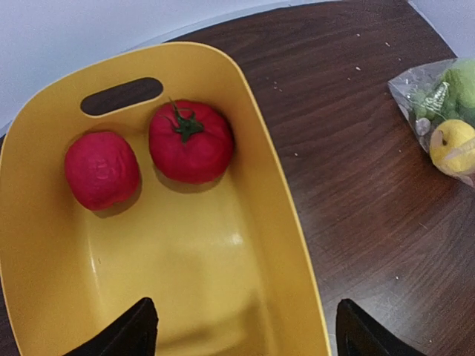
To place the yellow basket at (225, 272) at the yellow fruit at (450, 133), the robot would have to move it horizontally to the right in the image.
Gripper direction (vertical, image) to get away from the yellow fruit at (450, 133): down.
